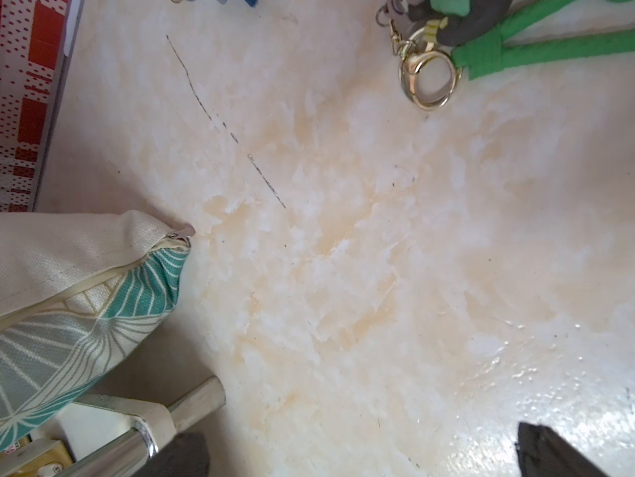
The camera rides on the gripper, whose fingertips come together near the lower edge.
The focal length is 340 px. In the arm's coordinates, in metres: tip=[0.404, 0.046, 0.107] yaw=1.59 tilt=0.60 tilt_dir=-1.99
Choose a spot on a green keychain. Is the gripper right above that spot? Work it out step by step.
Green keychain: pixel (452, 23)
Spot straight below the gripper: (461, 331)
Error right in the image ≈ -0.007 m
Error up in the image ≈ 0.126 m
Image right, in the arm's axes = (cos(yaw), sin(yaw)) = (cos(1.59), sin(1.59)) = (-0.019, 1.000)
Image up, in the arm's axes = (-sin(yaw), cos(yaw)) = (-1.000, -0.019)
Move = error right * image right + error up * image up = -0.007 * (-0.019, 1.000) + 0.126 * (-1.000, -0.019) = (-0.126, -0.009) m
Target = tip + move = (0.404, 0.046) + (-0.126, -0.009) = (0.278, 0.037) m
Length of the move = sqrt((-0.126)^2 + (-0.009)^2) = 0.126 m
Lined up (within 0.02 m)? 0.126 >= 0.02, so no
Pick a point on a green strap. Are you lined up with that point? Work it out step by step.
Green strap: pixel (483, 55)
Spot straight below the gripper: (461, 331)
Error right in the image ≈ 0.004 m
Error up in the image ≈ 0.116 m
Image right, in the arm's axes = (cos(yaw), sin(yaw)) = (cos(1.59), sin(1.59)) = (-0.019, 1.000)
Image up, in the arm's axes = (-sin(yaw), cos(yaw)) = (-1.000, -0.019)
Move = error right * image right + error up * image up = 0.004 * (-0.019, 1.000) + 0.116 * (-1.000, -0.019) = (-0.116, 0.002) m
Target = tip + move = (0.404, 0.046) + (-0.116, 0.002) = (0.288, 0.048) m
Length of the move = sqrt((-0.116)^2 + 0.002^2) = 0.116 m
Lined up (within 0.02 m)? 0.116 >= 0.02, so no
